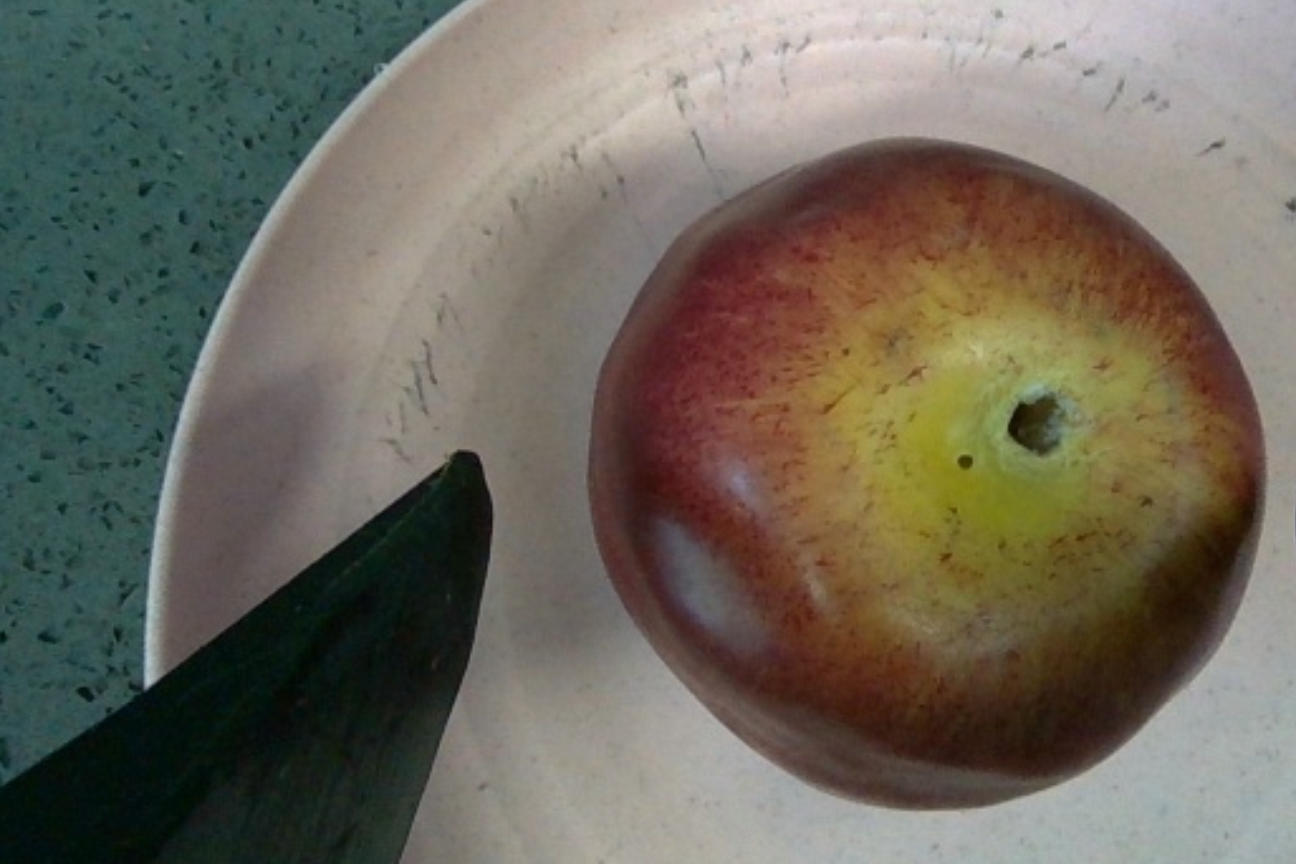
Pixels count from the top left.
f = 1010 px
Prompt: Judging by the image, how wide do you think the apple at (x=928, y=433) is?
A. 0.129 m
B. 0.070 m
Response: B.

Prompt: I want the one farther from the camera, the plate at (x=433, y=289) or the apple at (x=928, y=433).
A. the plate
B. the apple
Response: A.

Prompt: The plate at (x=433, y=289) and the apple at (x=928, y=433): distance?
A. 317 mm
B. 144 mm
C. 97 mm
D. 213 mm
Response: C.

